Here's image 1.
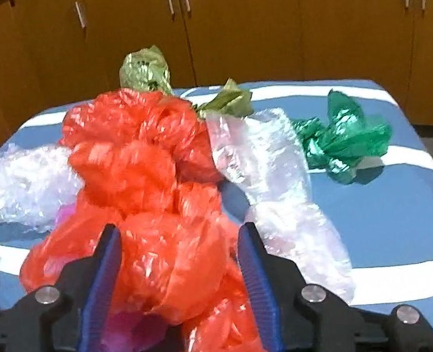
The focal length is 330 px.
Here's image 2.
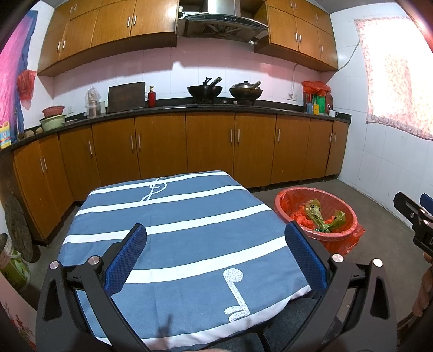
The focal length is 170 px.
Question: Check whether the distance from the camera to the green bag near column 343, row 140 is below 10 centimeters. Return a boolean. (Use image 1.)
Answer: false

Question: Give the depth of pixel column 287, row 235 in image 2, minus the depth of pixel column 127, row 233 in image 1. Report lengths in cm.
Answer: -2.3 centimeters

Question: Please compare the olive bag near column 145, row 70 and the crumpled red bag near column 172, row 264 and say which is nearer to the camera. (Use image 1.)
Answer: the crumpled red bag

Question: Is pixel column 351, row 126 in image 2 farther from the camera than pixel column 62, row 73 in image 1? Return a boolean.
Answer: true

